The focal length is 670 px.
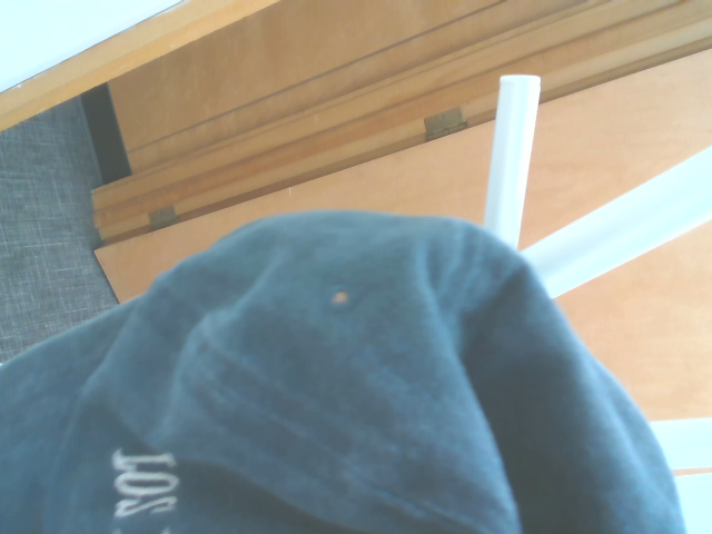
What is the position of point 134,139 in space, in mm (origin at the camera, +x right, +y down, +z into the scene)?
(-656, -356, 1994)

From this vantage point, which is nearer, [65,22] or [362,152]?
[65,22]

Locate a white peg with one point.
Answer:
(516, 145)

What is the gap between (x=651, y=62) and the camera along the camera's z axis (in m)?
1.370

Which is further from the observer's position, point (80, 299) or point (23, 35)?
point (80, 299)

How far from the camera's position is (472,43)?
5.022 feet

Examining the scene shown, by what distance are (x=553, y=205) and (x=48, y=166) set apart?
1411 mm

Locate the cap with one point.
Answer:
[356,389]

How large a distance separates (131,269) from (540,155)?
4.005 ft

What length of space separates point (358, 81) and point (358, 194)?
276mm

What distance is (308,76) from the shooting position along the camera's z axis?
1718 millimetres

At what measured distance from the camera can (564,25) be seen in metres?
1.437

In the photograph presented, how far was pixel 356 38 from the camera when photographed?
65.15 inches

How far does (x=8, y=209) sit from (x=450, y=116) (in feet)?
3.893

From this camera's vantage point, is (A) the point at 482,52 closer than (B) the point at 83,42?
No

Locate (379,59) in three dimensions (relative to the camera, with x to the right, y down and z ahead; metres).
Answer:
(0.054, -0.485, 1.631)

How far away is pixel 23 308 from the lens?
1811 millimetres

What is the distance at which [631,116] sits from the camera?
1373mm

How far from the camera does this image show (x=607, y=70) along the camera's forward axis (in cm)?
140.4
